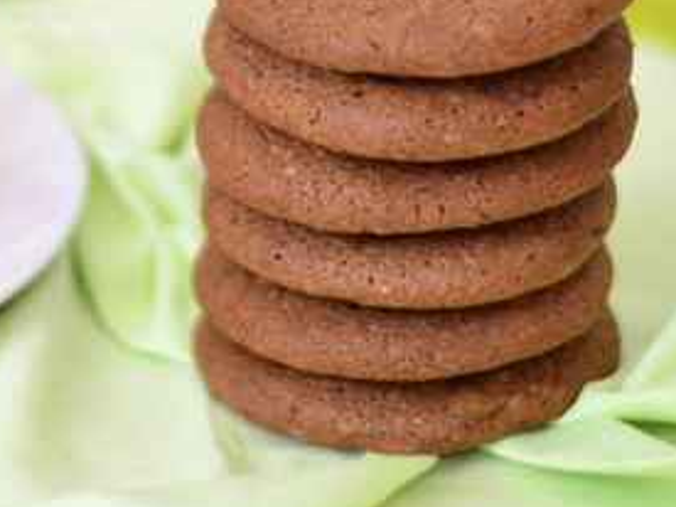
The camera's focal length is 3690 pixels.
Need to know how long the round cookie @ 394,183 is before moving on. (Unit: millimeters)
63 millimetres
what is distance between the round cookie @ 394,183 and the stack of chocolate cookies @ 414,156
(Unit: millimeters)
8 millimetres
Depth of the stack of chocolate cookies from the viewer? (Unit: millimeters)
567 millimetres
